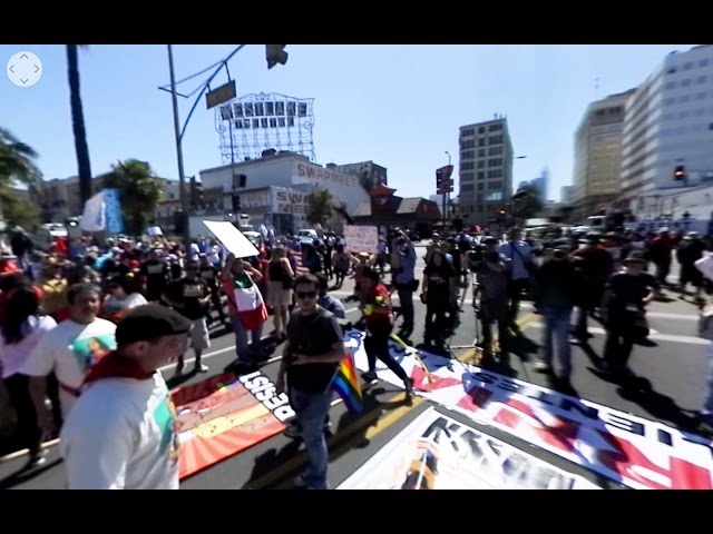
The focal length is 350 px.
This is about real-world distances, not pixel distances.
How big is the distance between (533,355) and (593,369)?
0.89 metres

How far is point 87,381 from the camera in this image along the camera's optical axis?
1501mm

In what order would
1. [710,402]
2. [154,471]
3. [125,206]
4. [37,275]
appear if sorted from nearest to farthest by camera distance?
[154,471]
[710,402]
[37,275]
[125,206]

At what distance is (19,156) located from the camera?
13906mm

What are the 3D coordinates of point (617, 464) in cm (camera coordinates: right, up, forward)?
(241, -182, 320)

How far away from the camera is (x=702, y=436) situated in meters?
3.53

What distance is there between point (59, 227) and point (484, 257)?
1448 inches

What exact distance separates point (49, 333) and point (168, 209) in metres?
58.7

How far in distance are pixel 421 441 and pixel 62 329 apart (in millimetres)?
3510

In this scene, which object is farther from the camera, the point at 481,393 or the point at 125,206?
the point at 125,206

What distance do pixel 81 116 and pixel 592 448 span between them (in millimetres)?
18540

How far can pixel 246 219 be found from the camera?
21312mm

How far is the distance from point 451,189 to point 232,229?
15559 mm

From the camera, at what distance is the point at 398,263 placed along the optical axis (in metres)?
7.81

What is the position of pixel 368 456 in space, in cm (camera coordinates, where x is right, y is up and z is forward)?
(12, -188, 344)

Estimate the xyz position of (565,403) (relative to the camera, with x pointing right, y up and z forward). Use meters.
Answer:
(2.60, -1.70, 4.32)

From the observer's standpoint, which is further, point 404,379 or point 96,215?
point 96,215

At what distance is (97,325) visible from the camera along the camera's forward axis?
305 cm

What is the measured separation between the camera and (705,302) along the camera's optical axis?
8.55 metres

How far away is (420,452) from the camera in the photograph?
3453 millimetres

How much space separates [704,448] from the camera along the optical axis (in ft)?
11.0

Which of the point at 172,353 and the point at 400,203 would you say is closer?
the point at 172,353

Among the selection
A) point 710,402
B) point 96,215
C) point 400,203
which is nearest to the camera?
point 710,402
